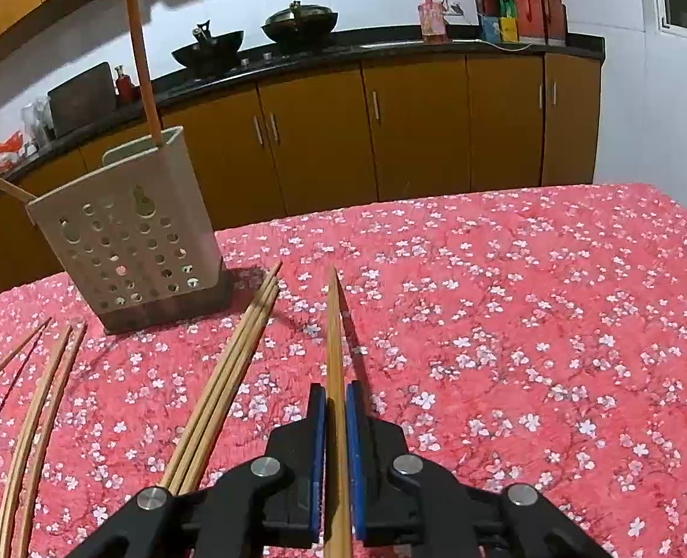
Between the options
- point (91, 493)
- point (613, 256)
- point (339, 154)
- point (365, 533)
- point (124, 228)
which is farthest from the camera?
point (339, 154)

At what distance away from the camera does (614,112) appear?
1245 mm

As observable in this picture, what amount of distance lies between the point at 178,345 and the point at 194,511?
0.22 meters

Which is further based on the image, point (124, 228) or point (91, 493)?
point (124, 228)

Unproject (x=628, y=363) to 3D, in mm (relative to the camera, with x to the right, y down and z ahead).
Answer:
(191, 53, 189)

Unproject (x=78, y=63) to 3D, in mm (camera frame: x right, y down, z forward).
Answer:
(-1389, -1180, 1332)

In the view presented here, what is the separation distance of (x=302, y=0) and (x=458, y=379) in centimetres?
188.0

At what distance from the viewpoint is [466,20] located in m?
1.54

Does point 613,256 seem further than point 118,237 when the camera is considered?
Yes

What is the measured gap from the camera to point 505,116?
52.72 inches

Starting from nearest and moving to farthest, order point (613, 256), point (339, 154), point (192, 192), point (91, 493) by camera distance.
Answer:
point (91, 493) → point (192, 192) → point (613, 256) → point (339, 154)

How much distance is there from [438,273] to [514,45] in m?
1.49

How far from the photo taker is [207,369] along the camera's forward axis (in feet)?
0.79

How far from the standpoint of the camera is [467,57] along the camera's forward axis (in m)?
1.19

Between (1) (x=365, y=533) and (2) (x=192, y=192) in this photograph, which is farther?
(2) (x=192, y=192)

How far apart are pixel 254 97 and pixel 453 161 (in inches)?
32.81

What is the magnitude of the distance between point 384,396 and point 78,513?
0.690 feet

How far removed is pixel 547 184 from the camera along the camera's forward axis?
1.55 metres

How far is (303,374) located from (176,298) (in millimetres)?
131

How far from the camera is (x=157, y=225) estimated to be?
239mm

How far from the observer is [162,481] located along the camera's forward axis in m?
0.17

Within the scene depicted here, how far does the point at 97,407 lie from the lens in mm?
218

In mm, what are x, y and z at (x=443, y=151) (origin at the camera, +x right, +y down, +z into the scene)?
(406, -526, 1411)
